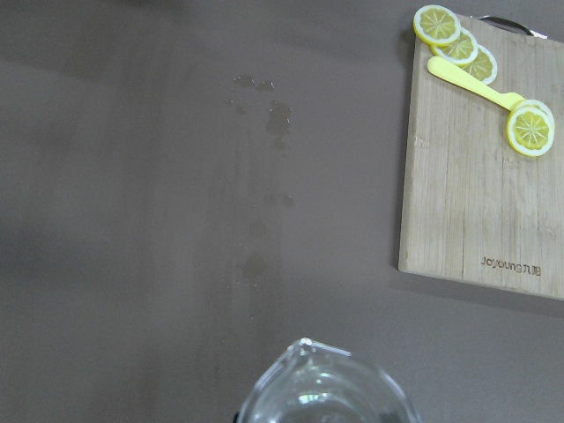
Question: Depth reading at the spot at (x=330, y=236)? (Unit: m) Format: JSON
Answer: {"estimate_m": 0.424}

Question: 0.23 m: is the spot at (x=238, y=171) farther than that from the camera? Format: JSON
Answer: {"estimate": true}

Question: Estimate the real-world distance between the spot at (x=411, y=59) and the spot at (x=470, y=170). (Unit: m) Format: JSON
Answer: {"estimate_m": 0.155}

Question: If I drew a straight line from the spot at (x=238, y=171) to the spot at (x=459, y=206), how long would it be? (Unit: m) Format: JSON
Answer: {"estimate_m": 0.241}

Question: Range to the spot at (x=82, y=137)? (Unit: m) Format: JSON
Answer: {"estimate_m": 0.404}

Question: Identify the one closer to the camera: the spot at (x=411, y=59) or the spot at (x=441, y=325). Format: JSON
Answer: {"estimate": "spot at (x=441, y=325)"}

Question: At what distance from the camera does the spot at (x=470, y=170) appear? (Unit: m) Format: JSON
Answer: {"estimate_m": 0.454}

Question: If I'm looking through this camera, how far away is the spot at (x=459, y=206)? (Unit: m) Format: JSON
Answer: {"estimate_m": 0.441}

